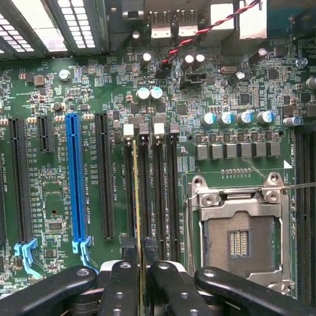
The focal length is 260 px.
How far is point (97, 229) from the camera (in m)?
0.192
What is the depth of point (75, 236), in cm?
18.2
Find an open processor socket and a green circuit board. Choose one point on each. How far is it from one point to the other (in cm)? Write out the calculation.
Open processor socket: at (241, 240), depth ≈ 18.9 cm
Green circuit board: at (53, 191), depth ≈ 19.0 cm
Difference across the image ≈ 14.3 cm
Depth difference = 19.0 − 18.9 = 0.1 cm
Straight-line distance = √(difference across the image² + depth difference²) = √(14.3² + 0.1²) = 14.3 cm
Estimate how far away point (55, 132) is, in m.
0.188
